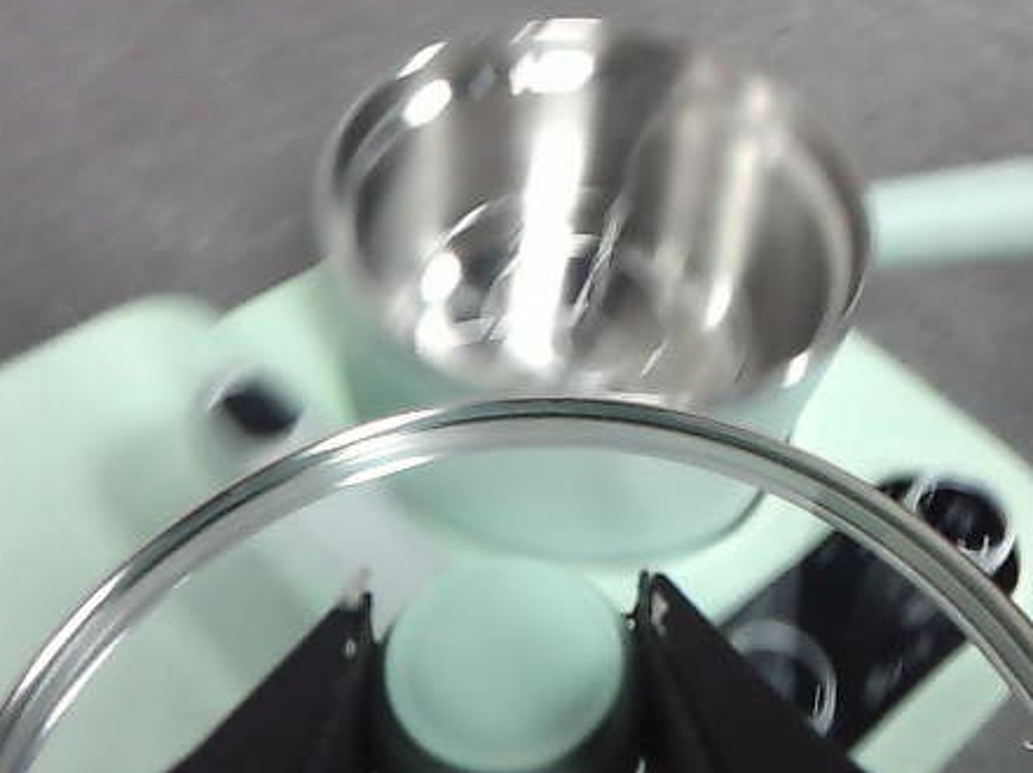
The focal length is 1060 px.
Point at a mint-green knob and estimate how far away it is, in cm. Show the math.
Position in the image: (507, 696)
Edge pixels: (380, 702), (633, 702)
Size in pixels = 633 - 380 = 253 px
Physical size ≈ 2.7 cm
Distance = focal length * physical size / size in pixels = 1060 * 2.7 / 253 = 11.3 cm
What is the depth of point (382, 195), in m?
0.322
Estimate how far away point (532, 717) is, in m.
0.110
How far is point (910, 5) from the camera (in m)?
0.607
